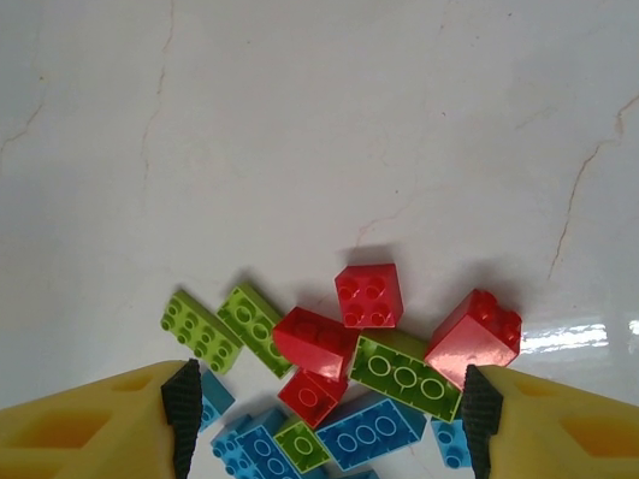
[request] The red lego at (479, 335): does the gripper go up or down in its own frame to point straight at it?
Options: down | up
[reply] down
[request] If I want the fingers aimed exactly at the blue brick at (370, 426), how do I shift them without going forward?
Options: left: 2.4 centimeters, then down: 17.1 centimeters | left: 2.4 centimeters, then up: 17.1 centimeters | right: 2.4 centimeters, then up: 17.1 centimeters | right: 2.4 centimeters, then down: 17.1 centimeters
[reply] right: 2.4 centimeters, then down: 17.1 centimeters
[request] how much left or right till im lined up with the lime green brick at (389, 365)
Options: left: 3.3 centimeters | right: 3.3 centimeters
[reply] right: 3.3 centimeters
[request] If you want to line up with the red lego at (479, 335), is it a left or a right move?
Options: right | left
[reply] right
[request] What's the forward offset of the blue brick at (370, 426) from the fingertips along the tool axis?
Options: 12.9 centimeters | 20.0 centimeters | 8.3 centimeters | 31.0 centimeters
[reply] 12.9 centimeters
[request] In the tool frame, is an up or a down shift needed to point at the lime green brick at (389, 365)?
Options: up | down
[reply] down
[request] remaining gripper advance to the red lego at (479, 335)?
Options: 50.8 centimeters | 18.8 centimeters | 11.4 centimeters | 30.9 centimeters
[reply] 11.4 centimeters
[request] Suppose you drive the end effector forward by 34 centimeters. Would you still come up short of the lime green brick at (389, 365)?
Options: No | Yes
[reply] No
